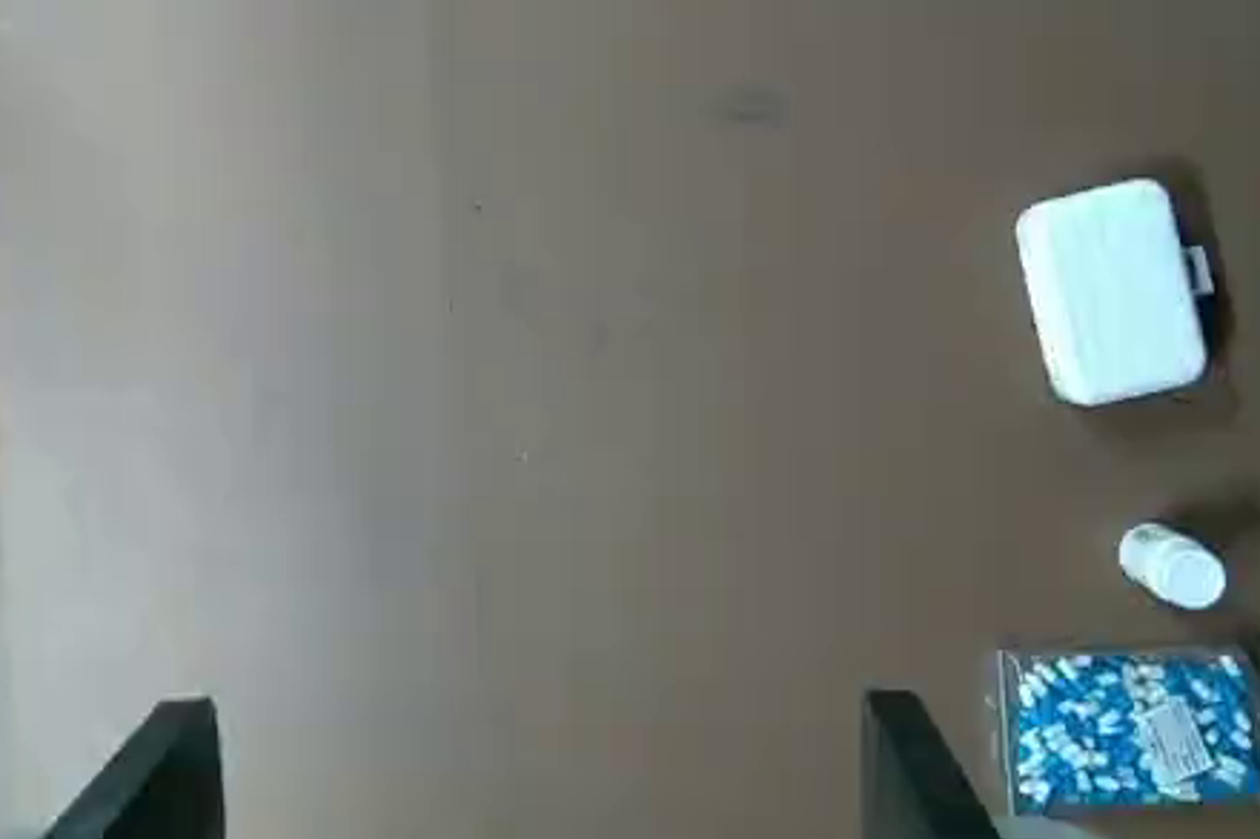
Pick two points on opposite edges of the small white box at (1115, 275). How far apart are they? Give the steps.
Physical size: about 10.6 cm
Edges: (1096, 191), (1143, 394)
Size in the image = sqrt((1143 - 1096)^2 + (394 - 191)^2) = 208 px
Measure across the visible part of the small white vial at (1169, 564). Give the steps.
Physical size: about 5.6 cm
Edges: (1127, 536), (1219, 598)
Size in the image = sqrt((1219 - 1127)^2 + (598 - 536)^2) = 111 px
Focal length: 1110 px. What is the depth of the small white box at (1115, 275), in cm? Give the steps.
Depth = focal length * physical size / size in the image = 1110 * 10.6 / 208 = 56.6 cm
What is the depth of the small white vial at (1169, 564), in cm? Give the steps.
Depth = focal length * physical size / size in the image = 1110 * 5.6 / 111 = 56.0 cm
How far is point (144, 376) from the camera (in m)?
0.637
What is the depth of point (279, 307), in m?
0.630
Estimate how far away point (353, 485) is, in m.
0.629
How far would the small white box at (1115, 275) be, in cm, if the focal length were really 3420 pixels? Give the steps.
Depth = focal length * physical size / size in the image = 3420 * 10.6 / 208 = 174.3 cm
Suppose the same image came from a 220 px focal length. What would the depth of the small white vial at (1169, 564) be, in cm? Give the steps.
Depth = focal length * physical size / size in the image = 220 * 5.6 / 111 = 11.1 cm
